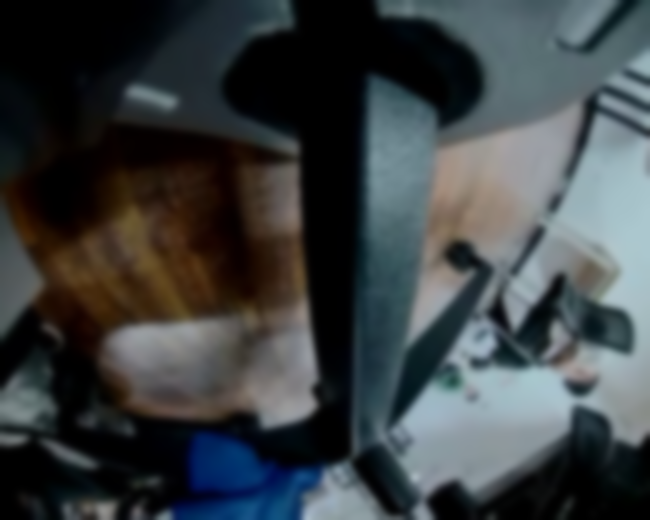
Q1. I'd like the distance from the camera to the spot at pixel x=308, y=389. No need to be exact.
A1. about 45 cm

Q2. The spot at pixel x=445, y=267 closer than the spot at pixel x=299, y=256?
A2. no

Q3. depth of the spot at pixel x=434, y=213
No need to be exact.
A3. about 24 cm

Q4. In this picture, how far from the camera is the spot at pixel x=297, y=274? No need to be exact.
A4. about 20 cm

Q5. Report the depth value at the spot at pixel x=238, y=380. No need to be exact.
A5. about 28 cm

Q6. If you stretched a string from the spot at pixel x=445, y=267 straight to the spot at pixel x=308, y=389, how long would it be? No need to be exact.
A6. about 46 cm

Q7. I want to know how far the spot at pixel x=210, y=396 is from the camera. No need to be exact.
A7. about 28 cm

